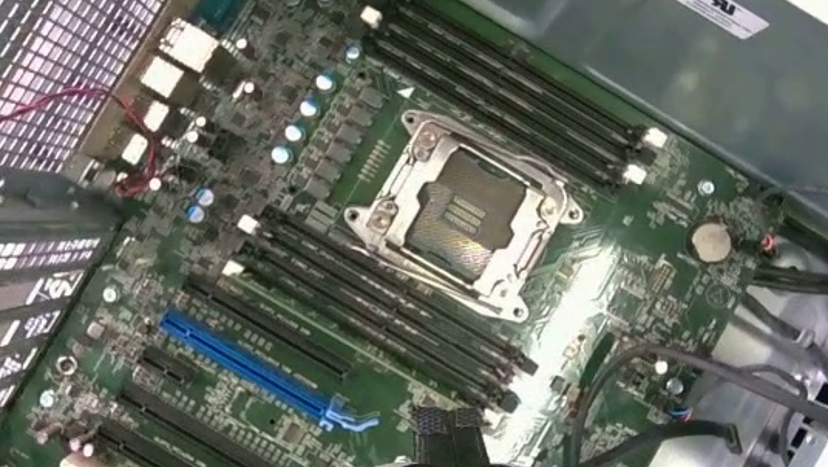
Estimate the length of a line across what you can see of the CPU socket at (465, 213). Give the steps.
Actual size ≈ 8.4 cm
Opposite edges: (392, 173), (541, 255)
Apparent size = √((541 − 392)² + (255 − 173)²) = 170 px
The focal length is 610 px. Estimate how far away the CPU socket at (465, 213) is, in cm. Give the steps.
Distance = focal length × actual size / apparent size = 610 × 8.4 / 170 = 30.1 cm
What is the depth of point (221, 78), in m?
0.30
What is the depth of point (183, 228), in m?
0.30
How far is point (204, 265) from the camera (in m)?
0.30
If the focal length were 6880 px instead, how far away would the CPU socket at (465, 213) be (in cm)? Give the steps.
Distance = focal length × actual size / apparent size = 6880 × 8.4 / 170 = 340.0 cm
